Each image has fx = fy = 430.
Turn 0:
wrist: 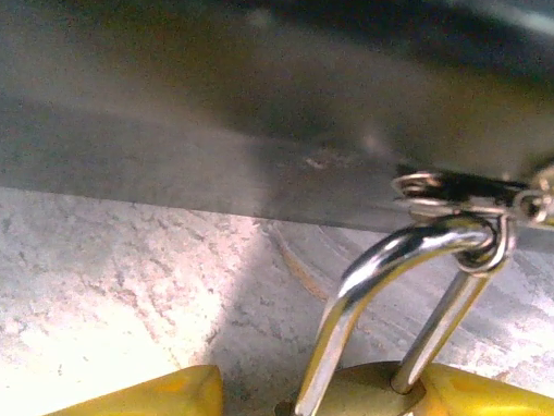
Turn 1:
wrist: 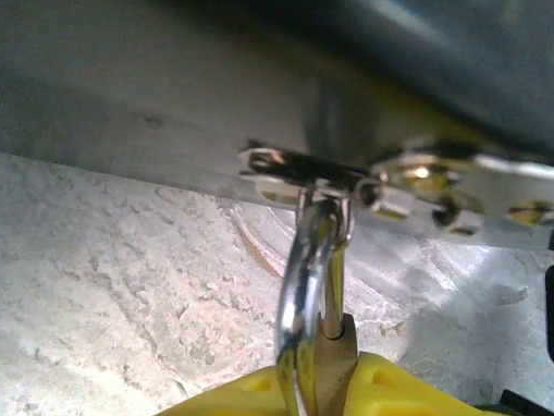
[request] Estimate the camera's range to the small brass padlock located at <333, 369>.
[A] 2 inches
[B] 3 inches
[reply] B
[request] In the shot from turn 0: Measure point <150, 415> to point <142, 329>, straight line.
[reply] 1 inch
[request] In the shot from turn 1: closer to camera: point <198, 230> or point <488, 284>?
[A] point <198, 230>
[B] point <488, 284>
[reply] A
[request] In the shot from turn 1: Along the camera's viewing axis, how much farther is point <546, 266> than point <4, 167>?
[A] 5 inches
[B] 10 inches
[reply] A
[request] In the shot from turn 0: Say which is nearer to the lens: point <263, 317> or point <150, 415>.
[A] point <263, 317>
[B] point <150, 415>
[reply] B
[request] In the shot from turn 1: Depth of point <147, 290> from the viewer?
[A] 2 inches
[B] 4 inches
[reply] B
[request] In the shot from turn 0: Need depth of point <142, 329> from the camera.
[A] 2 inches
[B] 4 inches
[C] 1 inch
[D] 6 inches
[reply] B
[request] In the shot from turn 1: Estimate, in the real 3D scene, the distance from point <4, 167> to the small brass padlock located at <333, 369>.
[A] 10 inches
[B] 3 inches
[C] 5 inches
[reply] B
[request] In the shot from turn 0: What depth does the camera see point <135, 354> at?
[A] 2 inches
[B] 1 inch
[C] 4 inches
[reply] C
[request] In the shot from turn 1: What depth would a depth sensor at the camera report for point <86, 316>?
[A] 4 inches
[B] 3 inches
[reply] A
